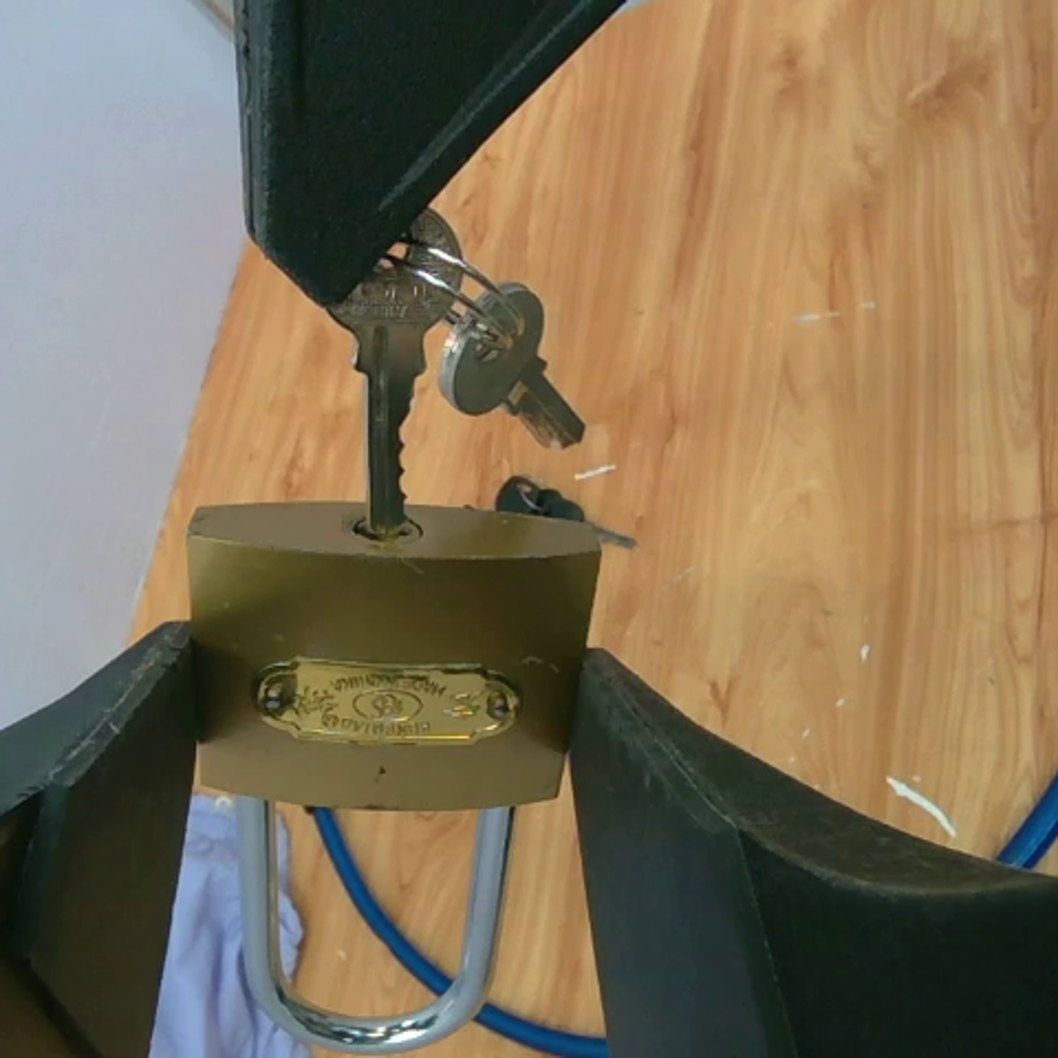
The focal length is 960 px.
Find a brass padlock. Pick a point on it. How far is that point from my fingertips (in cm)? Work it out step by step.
Where the fingertips would meet: pixel (388, 657), depth ≈ 14.9 cm
Brass padlock: pixel (386, 649), depth ≈ 12.9 cm
Ahead = object depth − fingertip depth = 12.9 − 14.9 = -2.0 cm
Right of the fingertips ≈ 0.0 cm
Down from the fingertips ≈ -0.4 cm
Straight-line distance = √(ahead² + right² + down²) = √((-2.0)² + 0.0² + (-0.4)²) = 2.0 cm
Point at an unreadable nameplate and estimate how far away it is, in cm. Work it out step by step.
Pixel: (353, 704)
Edges: (258, 698), (515, 709)
Size in pixels = √((515 − 258)² + (709 − 698)²) = 257 px
True size ≈ 3.6 cm
Depth = focal length × true size ÷ size in pixels = 960 × 3.6 ÷ 257 = 13.4 cm
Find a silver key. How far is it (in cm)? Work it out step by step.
Pixel: (490, 375)
Edges: (445, 396), (543, 362)
Size in pixels = √((543 − 445)² + (396 − 362)²) = 104 px
True size ≈ 1.5 cm
Depth = focal length × true size ÷ size in pixels = 960 × 1.5 ÷ 104 = 13.8 cm
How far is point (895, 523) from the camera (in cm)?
45.5
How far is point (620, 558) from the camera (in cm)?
54.2
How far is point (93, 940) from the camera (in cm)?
9.1
